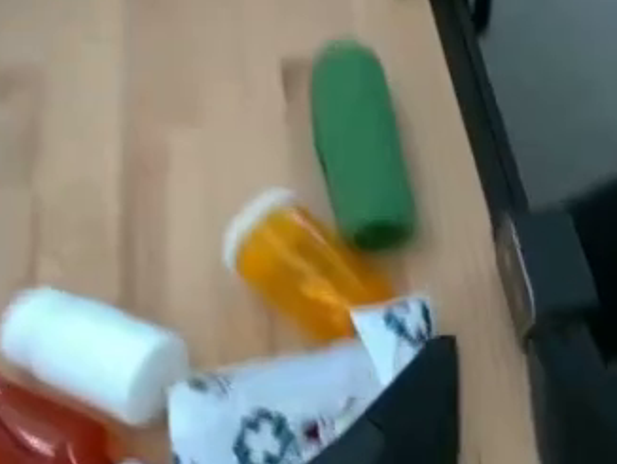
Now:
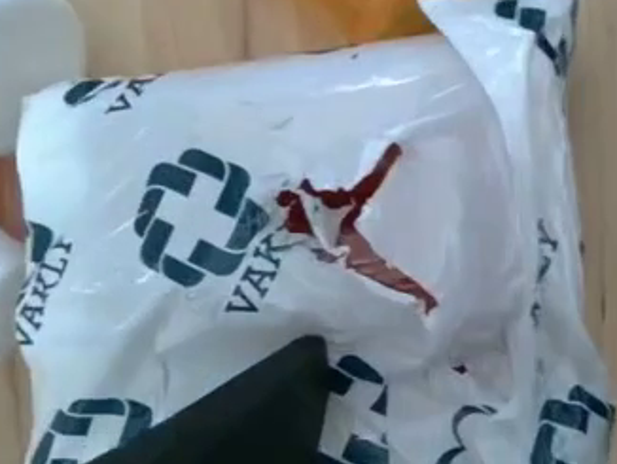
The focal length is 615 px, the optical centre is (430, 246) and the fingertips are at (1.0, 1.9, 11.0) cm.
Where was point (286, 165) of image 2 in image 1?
[303, 410]
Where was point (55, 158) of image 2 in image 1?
[188, 418]
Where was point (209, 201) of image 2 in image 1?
[268, 432]
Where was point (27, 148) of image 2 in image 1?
[173, 415]
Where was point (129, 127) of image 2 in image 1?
[226, 400]
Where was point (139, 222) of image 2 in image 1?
[235, 447]
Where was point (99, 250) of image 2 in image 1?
out of view
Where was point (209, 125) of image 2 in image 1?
[261, 391]
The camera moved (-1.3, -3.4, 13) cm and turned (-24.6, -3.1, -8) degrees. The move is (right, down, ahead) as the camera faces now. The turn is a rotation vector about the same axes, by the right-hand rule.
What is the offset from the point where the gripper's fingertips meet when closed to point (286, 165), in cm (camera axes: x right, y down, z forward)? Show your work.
Match in image 1: (303, 410)
Lens distortion: small
Corrected for the turn = (303, 410) rotated by (24.6, 3.1, 8) degrees = (337, 125)
Shift in x = 337 - 286 = 51 px
Pixels from centre = 337 - 430 = -93 px
Depth = (focal length × move right - pixels from centre × move ahead) / shift = (615 × (-1.3) - (-93) × 13) / 51 = (-799.5 - (-1209)) / 51 = 409.5 / 51 = 8.0 cm
Right of the camera = (x - centre x) × depth / focal length = (286 - 430) × 8.0 / 615 = -1.9 cm
Down from the camera = (y - centre y) × depth / focal length = (165 - 246) × 8.0 / 615 = -1.1 cm
Offset = (right, down, depth) - fingertips = (-1.9, -1.1, 8.0) - (1.0, 1.9, 11.0) = (-2.9, -3.0, -3.0) cm
Would closing now pinch that exact spot? no
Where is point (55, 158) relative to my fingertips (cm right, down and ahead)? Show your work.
Match in image 1: (188, 418)
Lens distortion: small
Corrected for the turn = (188, 418) rotated by (24.6, 3.1, 8) degrees = (227, 117)
Shift in x = 227 - 55 = 172 px
Pixels from centre = 227 - 430 = -203 px
Depth = (focal length × move right - pixels from centre × move ahead) / shift = (615 × (-1.3) - (-203) × 13) / 172 = (-799.5 - (-2639)) / 172 = 1839.5 / 172 = 10.7 cm
Right of the camera = (x - centre x) × depth / focal length = (55 - 430) × 10.7 / 615 = -6.5 cm
Down from the camera = (y - centre y) × depth / focal length = (158 - 246) × 10.7 / 615 = -1.5 cm
Offset = (right, down, depth) - fingertips = (-6.5, -1.5, 10.7) - (1.0, 1.9, 11.0) = (-7.5, -3.4, -0.3) cm
Would closing now pinch that exact spot? no
